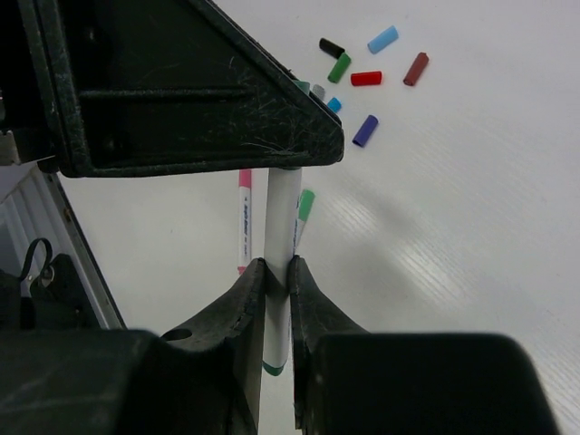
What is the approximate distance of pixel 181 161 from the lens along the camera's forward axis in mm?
109

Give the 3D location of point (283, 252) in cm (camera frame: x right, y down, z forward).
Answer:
(-0.3, 1.2, 13.9)

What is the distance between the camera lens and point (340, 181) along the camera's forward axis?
346 millimetres

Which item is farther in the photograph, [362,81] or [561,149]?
[362,81]

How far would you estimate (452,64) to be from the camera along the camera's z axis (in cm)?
33.5

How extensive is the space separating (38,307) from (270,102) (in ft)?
1.288

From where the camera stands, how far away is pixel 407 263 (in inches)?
11.80

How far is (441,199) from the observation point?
11.96 inches

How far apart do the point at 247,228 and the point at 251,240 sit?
0.042 ft

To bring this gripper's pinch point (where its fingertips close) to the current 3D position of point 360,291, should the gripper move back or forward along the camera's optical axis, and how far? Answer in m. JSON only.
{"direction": "forward", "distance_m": 0.159}

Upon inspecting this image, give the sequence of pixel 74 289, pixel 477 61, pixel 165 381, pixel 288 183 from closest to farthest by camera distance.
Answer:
pixel 165 381 → pixel 288 183 → pixel 477 61 → pixel 74 289

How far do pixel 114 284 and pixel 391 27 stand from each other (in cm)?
41.8

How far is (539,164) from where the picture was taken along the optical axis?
0.924 ft

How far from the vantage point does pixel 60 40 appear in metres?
0.090

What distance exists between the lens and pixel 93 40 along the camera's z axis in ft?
0.319

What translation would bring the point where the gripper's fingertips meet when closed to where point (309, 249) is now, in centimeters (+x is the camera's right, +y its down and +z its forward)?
(2.2, 0.9, 19.0)

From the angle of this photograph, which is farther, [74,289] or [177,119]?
[74,289]

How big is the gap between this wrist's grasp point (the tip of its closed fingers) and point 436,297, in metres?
0.186

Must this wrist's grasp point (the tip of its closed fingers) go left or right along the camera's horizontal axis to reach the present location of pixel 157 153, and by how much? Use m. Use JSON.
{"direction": "left", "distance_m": 0.035}

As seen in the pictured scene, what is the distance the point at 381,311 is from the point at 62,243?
0.424m

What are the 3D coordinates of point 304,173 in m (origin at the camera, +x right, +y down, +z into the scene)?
(0.014, -0.047, 0.364)

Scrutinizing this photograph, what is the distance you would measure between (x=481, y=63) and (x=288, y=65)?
0.202 m

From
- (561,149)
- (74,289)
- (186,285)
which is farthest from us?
(74,289)

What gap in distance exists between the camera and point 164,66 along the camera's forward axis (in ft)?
0.336

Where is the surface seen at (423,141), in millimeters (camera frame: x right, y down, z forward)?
(120, -71, 325)

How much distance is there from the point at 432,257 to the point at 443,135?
0.366ft
